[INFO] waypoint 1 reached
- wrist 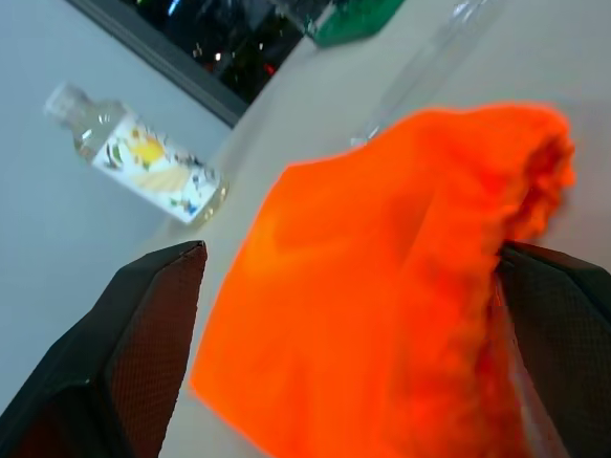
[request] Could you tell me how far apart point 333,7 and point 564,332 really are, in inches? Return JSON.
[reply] {"estimate_in": 18.1}
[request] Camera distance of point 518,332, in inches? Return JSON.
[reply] {"estimate_in": 3.3}
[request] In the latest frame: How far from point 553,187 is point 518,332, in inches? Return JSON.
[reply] {"estimate_in": 1.7}
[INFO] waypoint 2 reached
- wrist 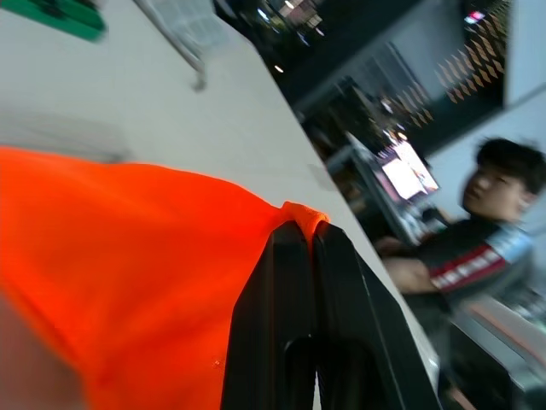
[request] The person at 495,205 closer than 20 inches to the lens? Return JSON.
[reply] {"estimate": false}
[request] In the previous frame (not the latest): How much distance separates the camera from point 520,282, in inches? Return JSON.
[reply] {"estimate_in": 3.3}
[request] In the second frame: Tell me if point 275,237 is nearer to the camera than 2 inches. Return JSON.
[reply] {"estimate": false}
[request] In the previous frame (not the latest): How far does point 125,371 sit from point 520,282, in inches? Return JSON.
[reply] {"estimate_in": 2.9}
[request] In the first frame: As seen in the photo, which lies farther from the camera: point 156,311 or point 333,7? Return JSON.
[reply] {"estimate": "point 333,7"}
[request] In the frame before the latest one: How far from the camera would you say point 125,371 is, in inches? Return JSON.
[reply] {"estimate_in": 2.4}
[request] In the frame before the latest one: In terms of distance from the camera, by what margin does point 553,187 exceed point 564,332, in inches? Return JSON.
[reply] {"estimate_in": 1.3}
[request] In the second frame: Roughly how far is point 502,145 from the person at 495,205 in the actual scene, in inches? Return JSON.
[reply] {"estimate_in": 6.6}
